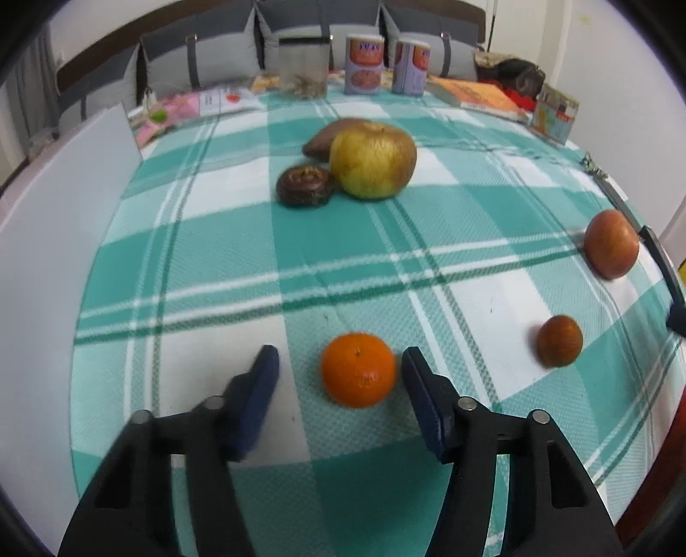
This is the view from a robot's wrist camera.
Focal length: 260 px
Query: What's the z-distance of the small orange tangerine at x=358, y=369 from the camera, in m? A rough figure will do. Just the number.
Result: 0.10
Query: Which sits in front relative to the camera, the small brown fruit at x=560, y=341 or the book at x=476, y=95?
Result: small brown fruit
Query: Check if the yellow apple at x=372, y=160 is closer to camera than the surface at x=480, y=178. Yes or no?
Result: yes
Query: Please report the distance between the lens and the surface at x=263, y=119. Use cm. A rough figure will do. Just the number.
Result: 30
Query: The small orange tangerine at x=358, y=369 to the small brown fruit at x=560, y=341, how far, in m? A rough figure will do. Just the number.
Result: 0.11
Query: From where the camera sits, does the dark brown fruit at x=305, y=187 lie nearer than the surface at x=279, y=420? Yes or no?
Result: no
